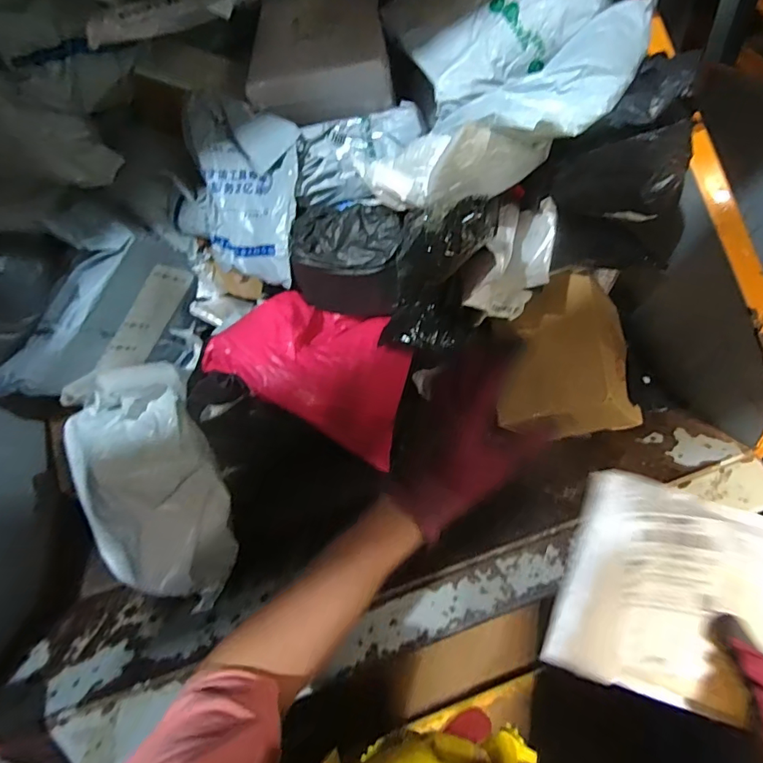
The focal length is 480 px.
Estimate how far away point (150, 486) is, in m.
0.542
